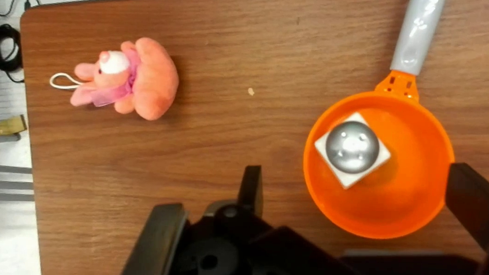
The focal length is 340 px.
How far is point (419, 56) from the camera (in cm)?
20.0
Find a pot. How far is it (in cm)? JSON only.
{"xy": [406, 193], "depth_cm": 22.3}
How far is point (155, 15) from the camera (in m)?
0.253
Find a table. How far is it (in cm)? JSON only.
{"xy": [220, 136], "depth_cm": 25.2}
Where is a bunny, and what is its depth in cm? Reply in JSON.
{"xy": [153, 82], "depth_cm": 22.7}
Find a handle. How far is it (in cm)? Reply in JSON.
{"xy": [417, 29], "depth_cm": 19.8}
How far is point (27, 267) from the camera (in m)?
1.160
